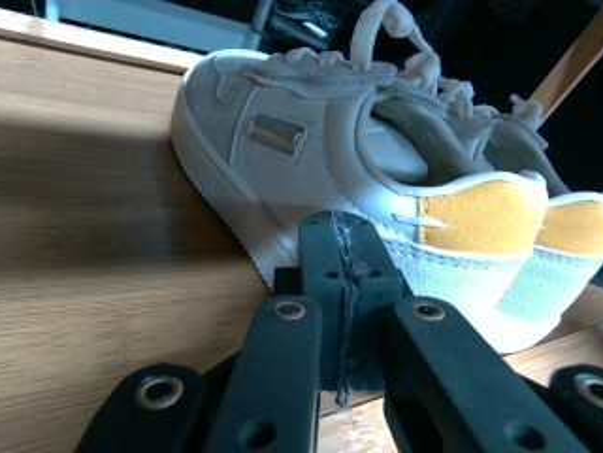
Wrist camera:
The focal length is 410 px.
whether the surface at (187, 23) is farther from the viewer than the surface at (460, 63)
A: Yes
B: No
A
Using depth, how far is the surface at (16, 29) from the surface at (306, 23)?
A: 93.4cm
B: 287.2cm
C: 163.8cm
D: 53.3cm
C
How distant is the surface at (27, 155) from the surface at (460, 63)?
A: 137.3cm
B: 89.0cm
C: 211.8cm
D: 326.7cm
A
How far away does the surface at (16, 29) sit from the point where this was shot?
A: 12.0cm
B: 17.9cm
B
